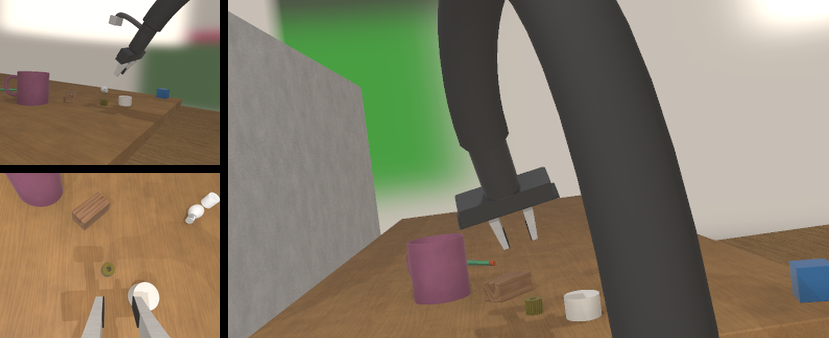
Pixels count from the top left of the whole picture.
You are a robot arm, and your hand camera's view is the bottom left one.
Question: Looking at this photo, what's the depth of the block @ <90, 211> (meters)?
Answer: About 0.248 m

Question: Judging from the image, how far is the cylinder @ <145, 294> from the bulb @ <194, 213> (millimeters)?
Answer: About 223 mm

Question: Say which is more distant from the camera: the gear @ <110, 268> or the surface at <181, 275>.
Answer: The surface at <181, 275>

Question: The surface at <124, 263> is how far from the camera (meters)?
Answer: About 0.261 m

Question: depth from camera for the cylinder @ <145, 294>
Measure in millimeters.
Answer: About 222 mm

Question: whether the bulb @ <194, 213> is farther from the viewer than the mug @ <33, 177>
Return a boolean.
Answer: True

